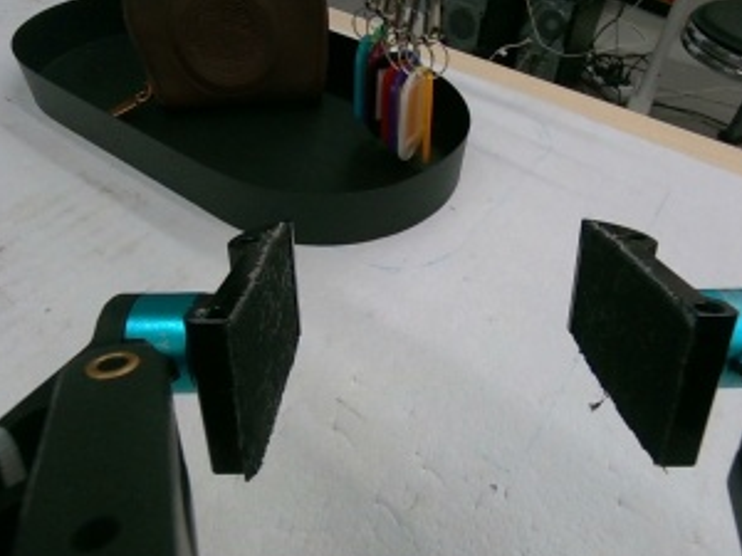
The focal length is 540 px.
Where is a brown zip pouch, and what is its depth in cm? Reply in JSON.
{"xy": [231, 48], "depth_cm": 30.2}
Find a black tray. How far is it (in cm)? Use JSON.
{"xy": [278, 161], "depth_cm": 29.4}
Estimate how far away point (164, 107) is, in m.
0.320
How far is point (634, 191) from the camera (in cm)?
29.8
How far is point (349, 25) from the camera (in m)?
0.453
